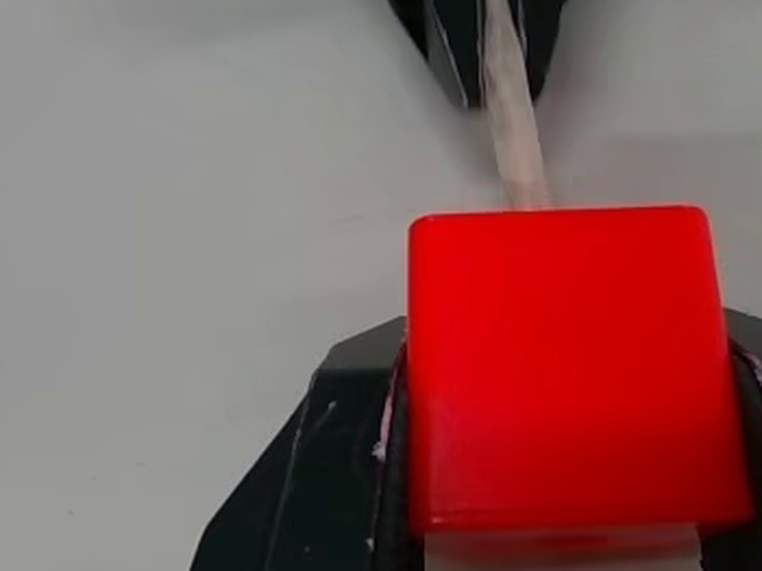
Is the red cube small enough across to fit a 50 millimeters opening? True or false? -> True.
